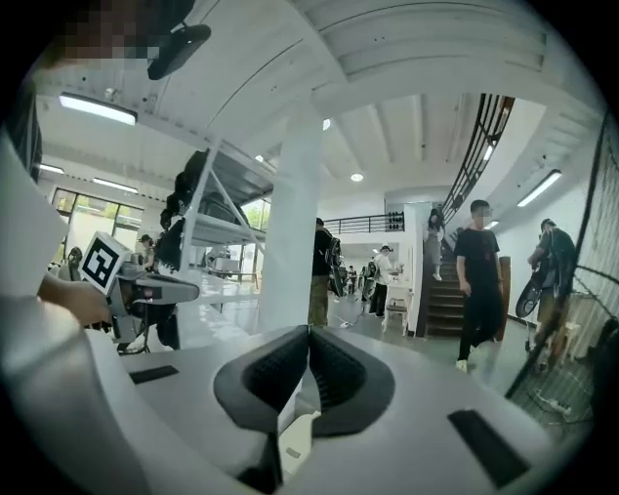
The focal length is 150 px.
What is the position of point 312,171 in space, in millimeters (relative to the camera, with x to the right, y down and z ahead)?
(24, -544, 979)

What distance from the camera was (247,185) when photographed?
1.092 meters

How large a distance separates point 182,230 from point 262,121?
5.200ft

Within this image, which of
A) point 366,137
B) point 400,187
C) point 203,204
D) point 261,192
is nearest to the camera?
point 203,204

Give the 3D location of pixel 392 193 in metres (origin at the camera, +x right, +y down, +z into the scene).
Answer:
(4.272, -2.756, 6.698)

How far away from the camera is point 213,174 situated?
0.636 m

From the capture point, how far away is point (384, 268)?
303.7 cm

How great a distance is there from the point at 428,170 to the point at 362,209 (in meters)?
3.806

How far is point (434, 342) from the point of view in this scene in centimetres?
154.4

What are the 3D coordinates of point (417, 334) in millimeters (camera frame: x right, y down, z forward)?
(1706, 1377, 1815)

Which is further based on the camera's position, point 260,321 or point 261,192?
point 261,192

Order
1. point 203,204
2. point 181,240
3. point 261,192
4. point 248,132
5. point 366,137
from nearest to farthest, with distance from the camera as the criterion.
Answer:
point 181,240 < point 203,204 < point 261,192 < point 248,132 < point 366,137

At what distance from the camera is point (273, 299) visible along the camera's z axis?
0.797m

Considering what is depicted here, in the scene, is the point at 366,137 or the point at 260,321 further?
the point at 366,137

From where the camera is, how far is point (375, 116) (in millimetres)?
3759

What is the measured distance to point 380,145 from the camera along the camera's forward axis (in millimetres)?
5075

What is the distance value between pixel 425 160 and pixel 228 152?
844.0cm

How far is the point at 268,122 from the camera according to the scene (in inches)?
49.63

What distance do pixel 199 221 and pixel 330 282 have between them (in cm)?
174.8

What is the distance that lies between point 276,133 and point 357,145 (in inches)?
217.42

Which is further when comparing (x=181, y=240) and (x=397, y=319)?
(x=397, y=319)

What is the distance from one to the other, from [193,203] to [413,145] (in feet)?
24.798

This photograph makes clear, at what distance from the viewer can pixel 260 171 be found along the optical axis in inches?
35.60
